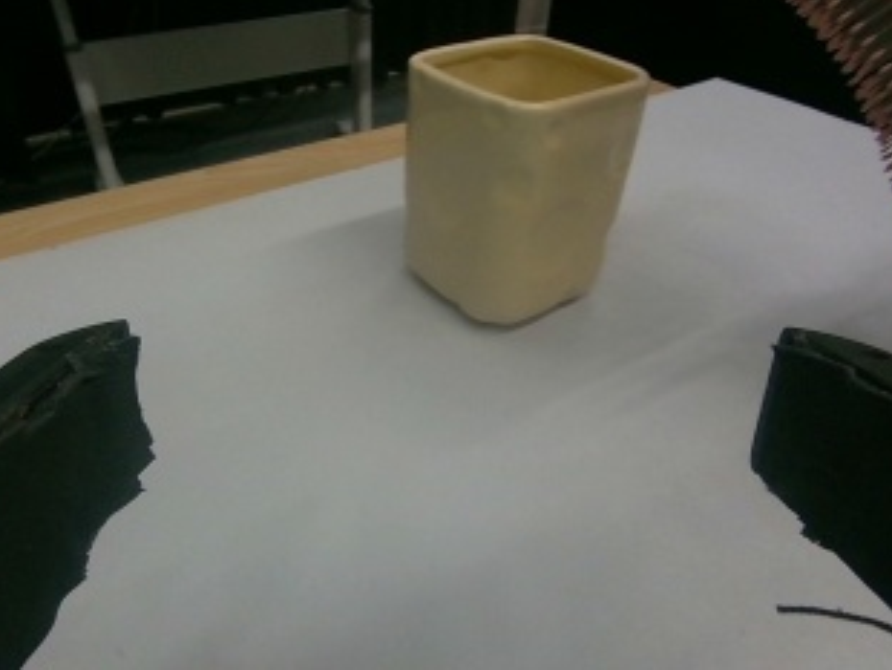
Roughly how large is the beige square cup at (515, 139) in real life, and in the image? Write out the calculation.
True size ≈ 13.9 cm
Opposite edges: (479, 320), (536, 38)
Size in pixels = √((536 - 479)² + (320 - 38)²) = 288 px
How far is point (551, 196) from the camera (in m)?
0.26
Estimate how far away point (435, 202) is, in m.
0.28
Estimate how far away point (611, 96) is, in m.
0.25
